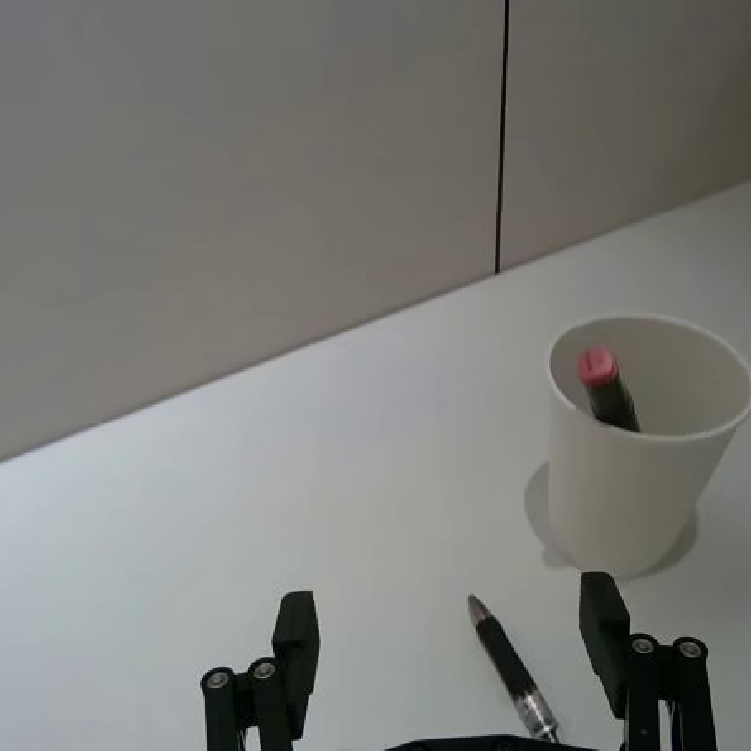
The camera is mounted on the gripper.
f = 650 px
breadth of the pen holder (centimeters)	7.1
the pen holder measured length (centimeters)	12.1
